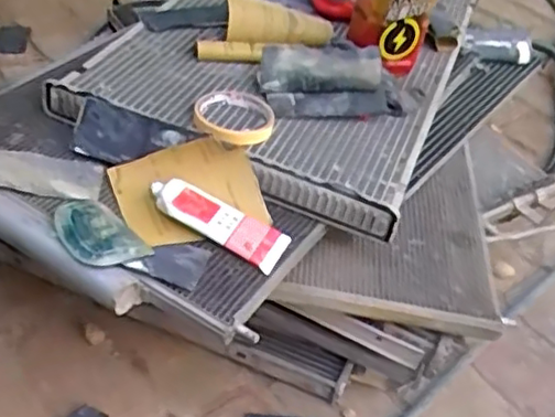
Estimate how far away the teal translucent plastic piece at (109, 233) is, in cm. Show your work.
Endpoints: (53, 212), (153, 252)
Actual size ≈ 10.0 cm
Apparent size = √((153 − 53)² + (252 − 212)²) = 108 px
Focal length ≈ 710 px
Depth = focal length × actual size ÷ apparent size = 710 × 10.0 ÷ 108 = 65.7 cm
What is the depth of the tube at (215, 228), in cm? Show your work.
Endpoints: (152, 183), (280, 259)
Actual size ≈ 14.4 cm
Apparent size = √((280 − 152)² + (259 − 183)²) = 149 px
Depth = focal length × actual size ÷ apparent size = 710 × 14.4 ÷ 149 = 68.6 cm
